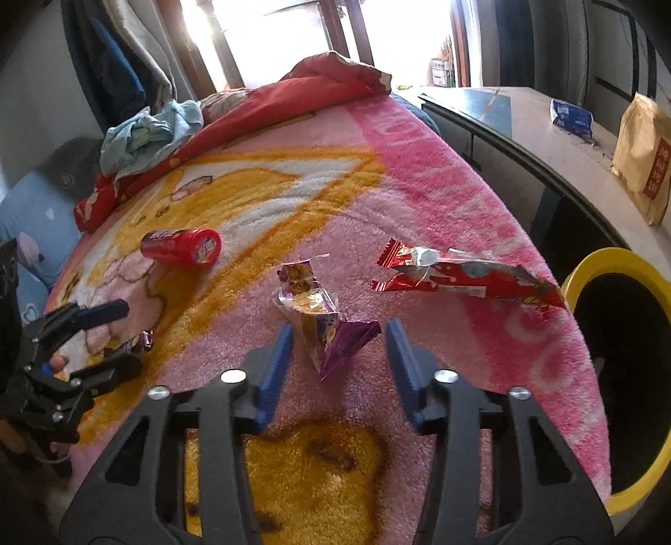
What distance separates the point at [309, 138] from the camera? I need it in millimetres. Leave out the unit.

300

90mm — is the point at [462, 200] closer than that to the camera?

nope

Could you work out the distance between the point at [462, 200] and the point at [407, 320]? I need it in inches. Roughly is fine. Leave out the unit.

4

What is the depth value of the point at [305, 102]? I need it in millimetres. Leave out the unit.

366

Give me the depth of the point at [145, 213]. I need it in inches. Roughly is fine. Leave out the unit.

12

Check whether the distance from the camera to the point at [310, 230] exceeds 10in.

nope

